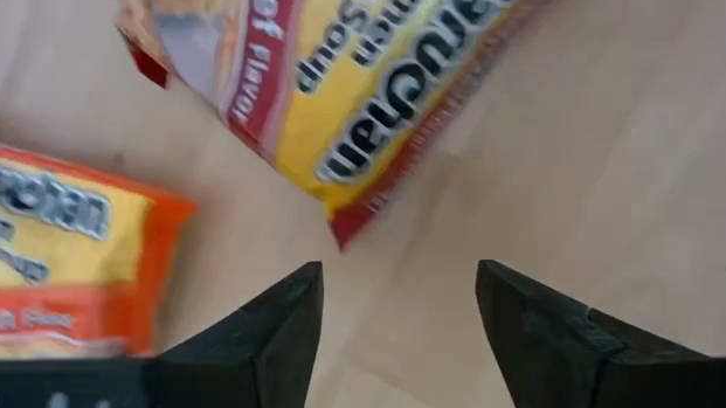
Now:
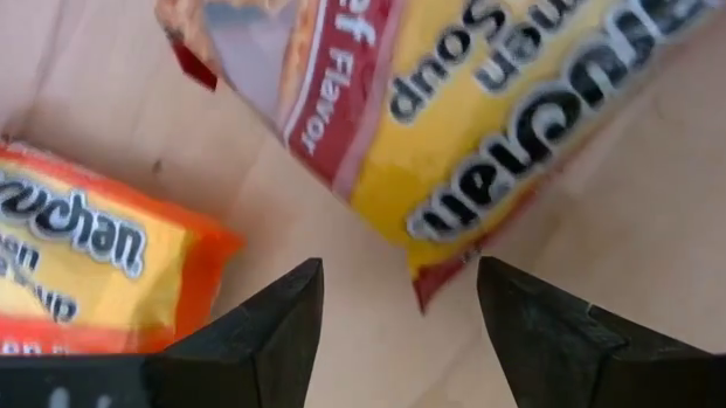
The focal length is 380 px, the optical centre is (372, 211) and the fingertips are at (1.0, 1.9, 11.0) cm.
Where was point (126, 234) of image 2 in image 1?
[91, 204]
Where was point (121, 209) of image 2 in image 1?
[85, 185]
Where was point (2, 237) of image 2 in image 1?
out of view
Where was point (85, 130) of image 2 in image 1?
[51, 130]
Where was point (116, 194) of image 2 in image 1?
[81, 174]
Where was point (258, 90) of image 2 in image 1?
[199, 78]
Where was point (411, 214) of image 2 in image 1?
[317, 161]
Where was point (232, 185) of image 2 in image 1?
[184, 169]
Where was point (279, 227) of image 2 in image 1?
[226, 199]
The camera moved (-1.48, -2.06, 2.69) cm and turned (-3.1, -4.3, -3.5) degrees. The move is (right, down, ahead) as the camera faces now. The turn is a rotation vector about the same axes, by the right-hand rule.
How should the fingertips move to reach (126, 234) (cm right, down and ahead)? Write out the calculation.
Same point in image 1: (91, 204)
Lens distortion: small
With the camera's turn undone = (91, 204) rotated by (3.1, 4.3, 3.5) degrees = (133, 169)
Disparity in y = 169 − 234 = -65 px
Pixels from centre = 169 − 211 = -42 px
Depth = (focal length × move down − pixels from centre × move ahead) ÷ disparity = (380 × (-2.06) − (-42) × 2.69) ÷ (-65) = (-782.8 − (-112.98)) ÷ (-65) = -669.82 ÷ (-65) = 10.3 cm
Right of the camera = (x − centre x) × depth ÷ focal length = (126 − 372) × 10.3 ÷ 380 = -6.7 cm
Down from the camera = (y − centre y) × depth ÷ focal length = (234 − 211) × 10.3 ÷ 380 = 0.6 cm
From the fingertips = (right, down, depth) − fingertips = (-6.7, 0.6, 10.3) − (1.0, 1.9, 11.0) = (-7.7, -1.3, -0.7) cm
Between the fingers? no
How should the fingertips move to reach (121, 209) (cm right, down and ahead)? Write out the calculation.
Same point in image 1: (85, 185)
Lens distortion: small
With the camera's turn undone = (85, 185) rotated by (3.1, 4.3, 3.5) degrees = (128, 150)
Disparity in y = 150 − 209 = -59 px
Pixels from centre = 150 − 211 = -61 px
Depth = (focal length × move down − pixels from centre × move ahead) ÷ disparity = (380 × (-2.06) − (-61) × 2.69) ÷ (-59) = (-782.8 − (-164.09)) ÷ (-59) = -618.71 ÷ (-59) = 10.5 cm
Right of the camera = (x − centre x) × depth ÷ focal length = (121 − 372) × 10.5 ÷ 380 = -6.9 cm
Down from the camera = (y − centre y) × depth ÷ focal length = (209 − 211) × 10.5 ÷ 380 = -0.1 cm
From the fingertips = (right, down, depth) − fingertips = (-6.9, -0.1, 10.5) − (1.0, 1.9, 11.0) = (-7.9, -2.0, -0.5) cm
Between the fingers? no
